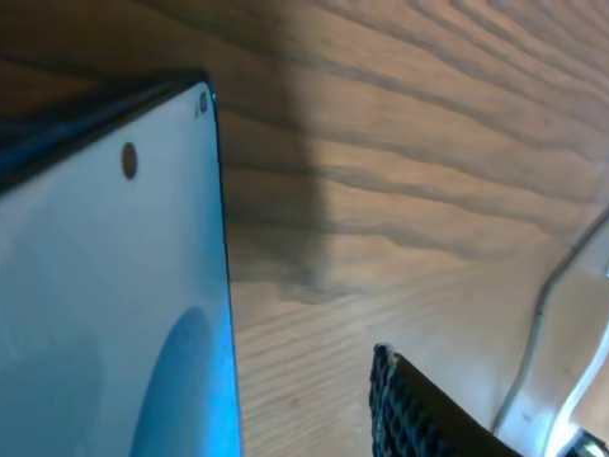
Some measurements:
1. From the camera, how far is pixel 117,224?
68 mm from the camera.
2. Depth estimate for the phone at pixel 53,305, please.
The camera is 63 mm from the phone at pixel 53,305.
